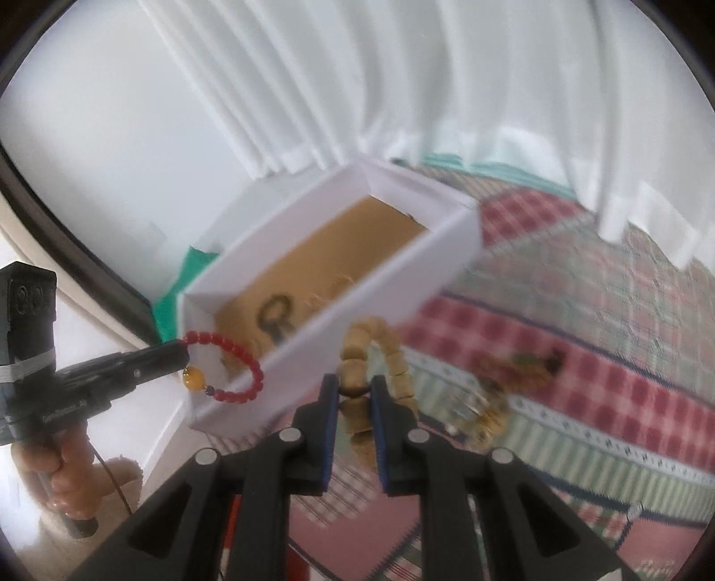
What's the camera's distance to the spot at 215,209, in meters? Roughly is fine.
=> 0.94 m.
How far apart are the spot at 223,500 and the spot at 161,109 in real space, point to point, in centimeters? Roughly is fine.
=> 114 cm.
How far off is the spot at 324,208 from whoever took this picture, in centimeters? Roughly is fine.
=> 54 cm.
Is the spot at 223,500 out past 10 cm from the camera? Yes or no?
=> No.
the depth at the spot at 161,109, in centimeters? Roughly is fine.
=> 60 cm.
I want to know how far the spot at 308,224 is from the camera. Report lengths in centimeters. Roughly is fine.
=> 55 cm.
